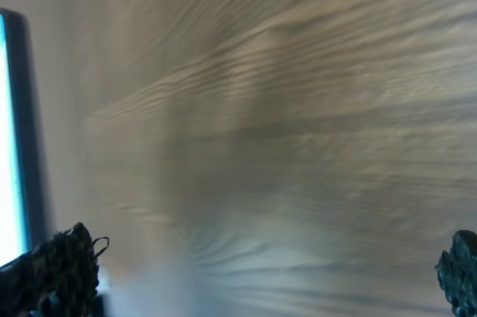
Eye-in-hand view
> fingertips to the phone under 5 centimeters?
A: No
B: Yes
A
